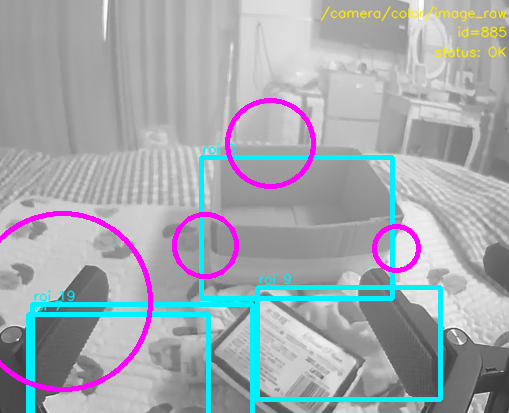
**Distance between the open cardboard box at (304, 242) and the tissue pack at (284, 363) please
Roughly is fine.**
13 cm

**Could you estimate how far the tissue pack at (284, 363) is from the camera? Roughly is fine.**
23 cm

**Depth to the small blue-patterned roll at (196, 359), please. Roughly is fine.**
27 cm

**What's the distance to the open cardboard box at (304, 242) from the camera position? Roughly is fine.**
32 cm

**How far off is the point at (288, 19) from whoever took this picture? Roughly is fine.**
188 cm

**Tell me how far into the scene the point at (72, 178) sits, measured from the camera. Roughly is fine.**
56 cm

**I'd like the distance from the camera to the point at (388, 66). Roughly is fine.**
205 cm

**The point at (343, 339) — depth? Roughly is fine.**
26 cm

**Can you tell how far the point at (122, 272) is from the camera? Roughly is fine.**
38 cm

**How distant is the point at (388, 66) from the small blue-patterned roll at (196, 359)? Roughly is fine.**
241 cm

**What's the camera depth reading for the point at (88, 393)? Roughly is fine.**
23 cm

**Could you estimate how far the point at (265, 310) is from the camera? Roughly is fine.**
26 cm

